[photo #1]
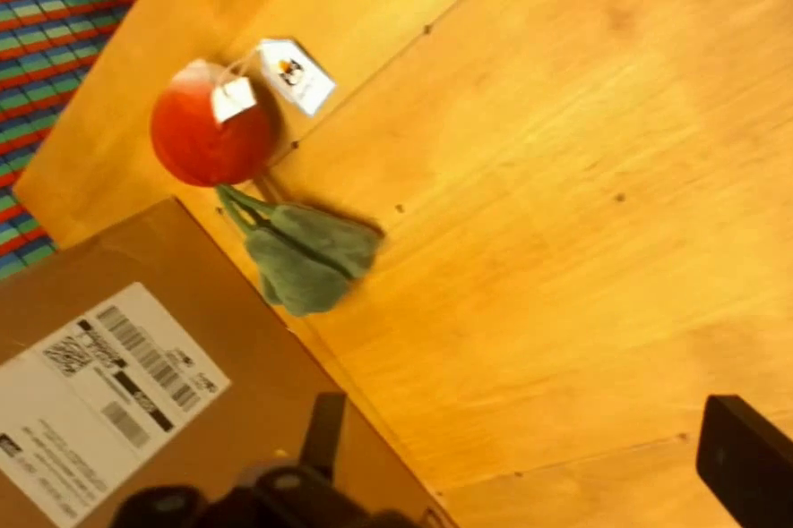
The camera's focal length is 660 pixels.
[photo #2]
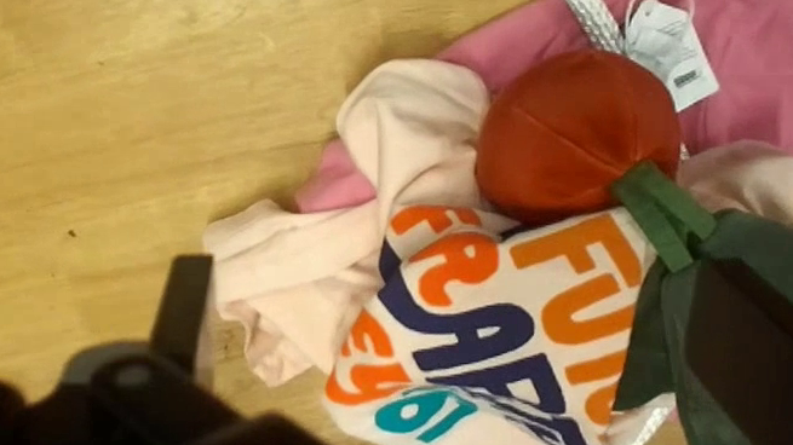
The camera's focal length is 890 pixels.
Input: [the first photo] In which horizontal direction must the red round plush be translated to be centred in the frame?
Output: right
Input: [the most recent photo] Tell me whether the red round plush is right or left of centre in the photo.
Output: right
